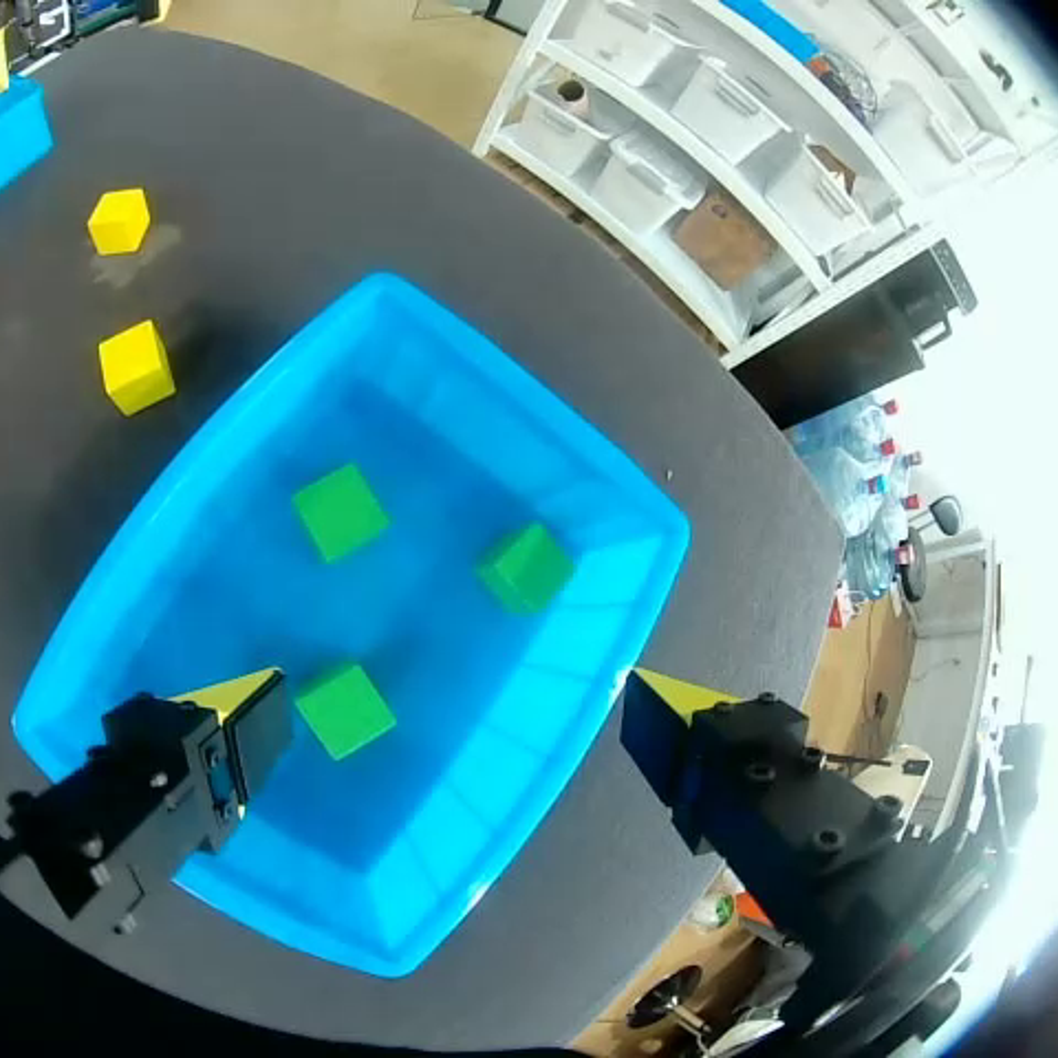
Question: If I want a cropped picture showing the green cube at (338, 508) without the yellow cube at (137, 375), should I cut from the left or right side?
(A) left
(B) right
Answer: A

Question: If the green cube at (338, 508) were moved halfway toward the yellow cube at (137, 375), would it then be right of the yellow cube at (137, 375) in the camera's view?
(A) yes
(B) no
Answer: A

